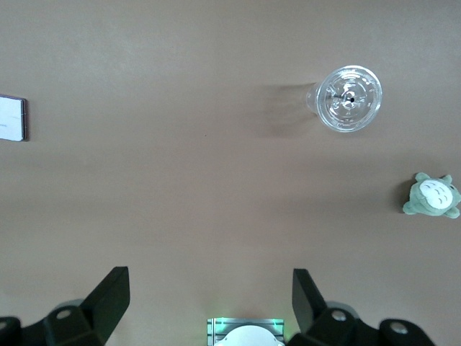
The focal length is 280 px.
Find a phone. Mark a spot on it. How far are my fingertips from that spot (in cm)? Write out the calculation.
Where the fingertips would meet: at (213, 275), depth ≈ 16.4 cm
Phone: at (13, 118), depth ≈ 54.8 cm
Ahead = object depth - fingertip depth = 54.8 - 16.4 = 38.4 cm
Right of the fingertips ≈ -42.4 cm
Down from the fingertips ≈ -17.0 cm
Total distance = sqrt(ahead^2 + right^2 + down^2) = sqrt(38.4^2 + (-42.4)^2 + (-17.0)^2) = 59.7 cm
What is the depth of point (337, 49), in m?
0.53
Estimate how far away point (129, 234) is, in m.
0.64
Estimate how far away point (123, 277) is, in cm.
14.3
